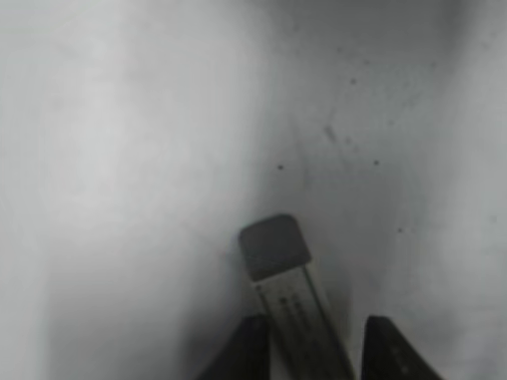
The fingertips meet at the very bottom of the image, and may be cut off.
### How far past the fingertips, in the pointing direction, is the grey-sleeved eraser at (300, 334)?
about 0.008 metres

